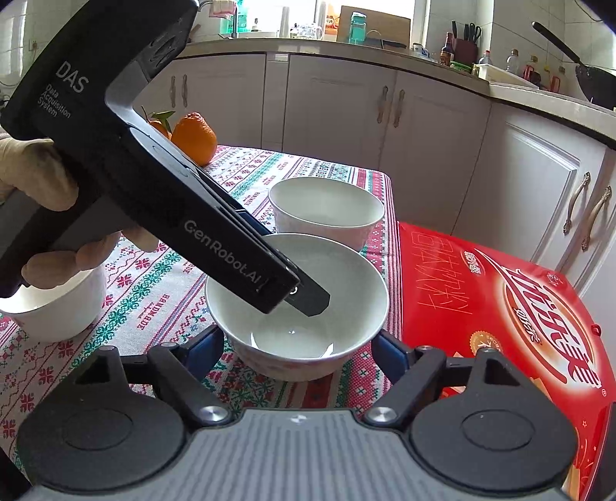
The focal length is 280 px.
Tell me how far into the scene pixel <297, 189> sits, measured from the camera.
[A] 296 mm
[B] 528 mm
A

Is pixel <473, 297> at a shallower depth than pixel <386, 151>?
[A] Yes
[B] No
A

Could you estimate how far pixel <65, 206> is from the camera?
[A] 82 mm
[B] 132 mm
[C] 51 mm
A

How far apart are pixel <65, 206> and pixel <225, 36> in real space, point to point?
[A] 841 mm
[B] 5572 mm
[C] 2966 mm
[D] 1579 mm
D

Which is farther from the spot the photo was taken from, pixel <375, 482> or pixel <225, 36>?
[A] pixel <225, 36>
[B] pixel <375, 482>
A

